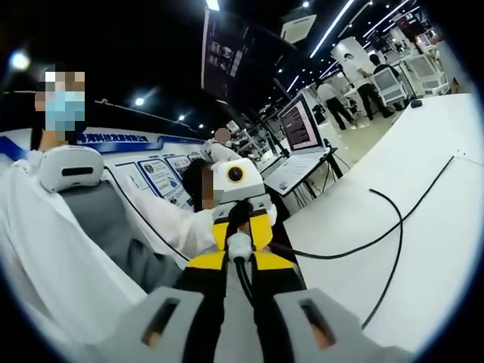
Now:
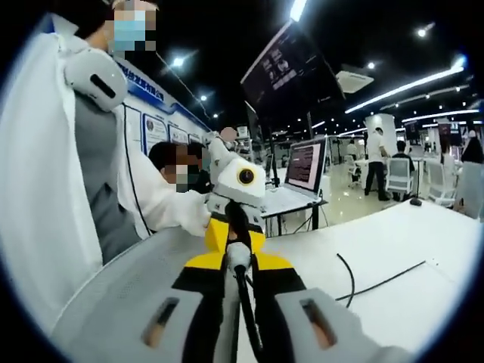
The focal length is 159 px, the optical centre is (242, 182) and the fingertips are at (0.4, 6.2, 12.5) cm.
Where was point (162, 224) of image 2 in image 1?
[199, 249]
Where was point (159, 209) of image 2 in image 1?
[191, 237]
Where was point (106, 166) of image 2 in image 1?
[125, 229]
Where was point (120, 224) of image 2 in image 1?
[163, 271]
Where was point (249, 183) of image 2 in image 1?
[242, 178]
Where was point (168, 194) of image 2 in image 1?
[192, 221]
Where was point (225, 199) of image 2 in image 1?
[231, 203]
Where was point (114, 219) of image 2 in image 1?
[156, 268]
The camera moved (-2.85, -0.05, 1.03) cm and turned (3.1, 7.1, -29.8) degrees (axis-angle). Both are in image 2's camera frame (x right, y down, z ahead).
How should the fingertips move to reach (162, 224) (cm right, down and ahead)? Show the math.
In image 1: (199, 249)
Lens distortion: too large to triangulate
Depth by eye ~ 29.0 cm
Right of the camera ~ -16.5 cm
Down from the camera ~ 8.7 cm
Offset = (right, down, depth) - fingertips = (-16.5, 8.7, 29.0) - (0.4, 6.2, 12.5) = (-16.9, 2.5, 16.5) cm
Between the fingers? no
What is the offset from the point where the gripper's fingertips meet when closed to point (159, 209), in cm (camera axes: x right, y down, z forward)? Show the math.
In image 1: (191, 237)
Lens distortion: too large to triangulate
Depth by eye ~ 30.4 cm
Right of the camera ~ -17.8 cm
Down from the camera ~ 5.9 cm
Offset = (right, down, depth) - fingertips = (-17.8, 5.9, 30.4) - (0.4, 6.2, 12.5) = (-18.2, -0.3, 17.9) cm
Between the fingers? no
